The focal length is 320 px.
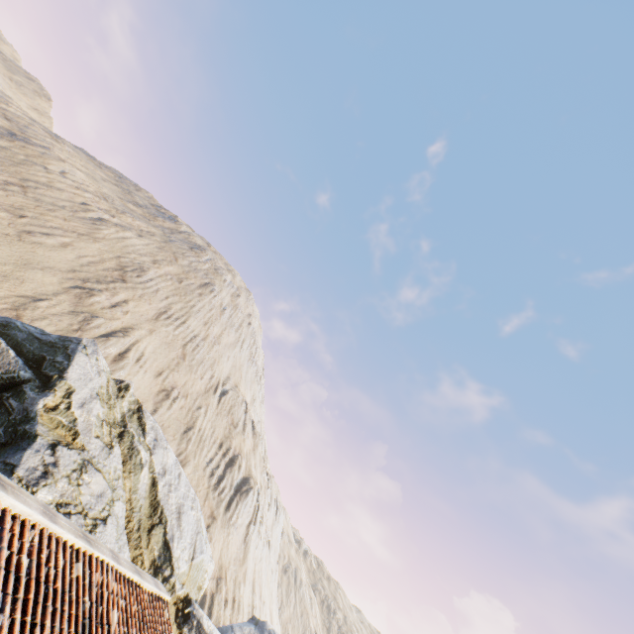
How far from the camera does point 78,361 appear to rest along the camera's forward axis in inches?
536

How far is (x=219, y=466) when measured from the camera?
39.1 meters

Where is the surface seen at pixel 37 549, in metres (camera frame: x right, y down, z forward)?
(-3.62, 3.01, 4.11)

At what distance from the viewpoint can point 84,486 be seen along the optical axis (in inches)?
424

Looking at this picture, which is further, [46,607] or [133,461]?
[133,461]

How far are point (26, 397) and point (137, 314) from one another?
30.4 meters

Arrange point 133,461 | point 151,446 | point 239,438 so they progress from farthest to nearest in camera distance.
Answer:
1. point 239,438
2. point 151,446
3. point 133,461

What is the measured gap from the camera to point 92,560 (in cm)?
511

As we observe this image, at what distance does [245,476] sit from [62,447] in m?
36.7

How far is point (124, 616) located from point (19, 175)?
156 ft

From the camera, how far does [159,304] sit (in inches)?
1770

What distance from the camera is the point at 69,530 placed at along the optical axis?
15.8 ft

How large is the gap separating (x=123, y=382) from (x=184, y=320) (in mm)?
35099

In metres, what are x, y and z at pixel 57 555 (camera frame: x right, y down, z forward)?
(-3.58, 3.30, 4.39)

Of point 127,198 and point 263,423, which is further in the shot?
point 263,423

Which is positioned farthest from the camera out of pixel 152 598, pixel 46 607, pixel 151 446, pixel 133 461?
pixel 151 446

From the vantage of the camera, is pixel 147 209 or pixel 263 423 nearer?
pixel 147 209

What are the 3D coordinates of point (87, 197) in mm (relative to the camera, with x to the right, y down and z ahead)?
(-32442, -16886, 44844)

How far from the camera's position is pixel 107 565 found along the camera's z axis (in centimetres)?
550

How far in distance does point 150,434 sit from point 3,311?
18913mm

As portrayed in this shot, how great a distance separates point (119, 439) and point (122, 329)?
25.0 meters

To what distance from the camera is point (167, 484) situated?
14.8 meters

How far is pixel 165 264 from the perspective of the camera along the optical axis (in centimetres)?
5231
